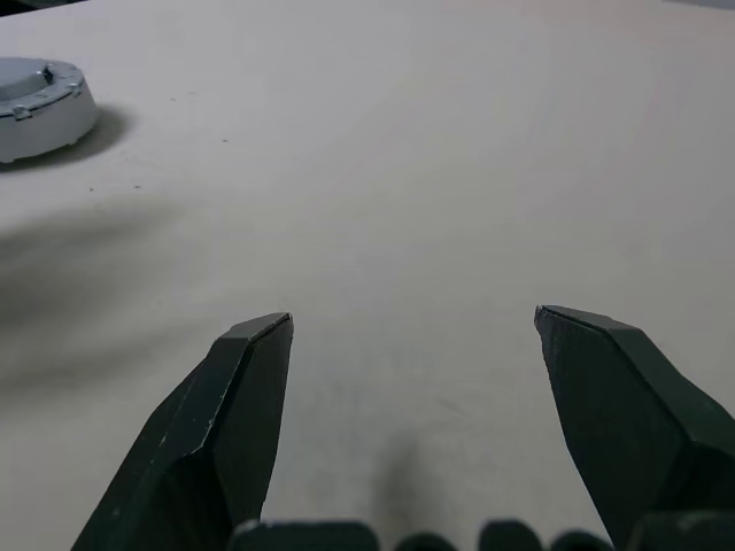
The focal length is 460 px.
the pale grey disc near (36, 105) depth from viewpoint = 245 mm
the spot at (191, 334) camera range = 168 mm
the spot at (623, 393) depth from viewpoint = 70 mm
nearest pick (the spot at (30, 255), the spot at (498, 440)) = the spot at (498, 440)
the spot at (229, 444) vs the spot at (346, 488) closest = the spot at (229, 444)
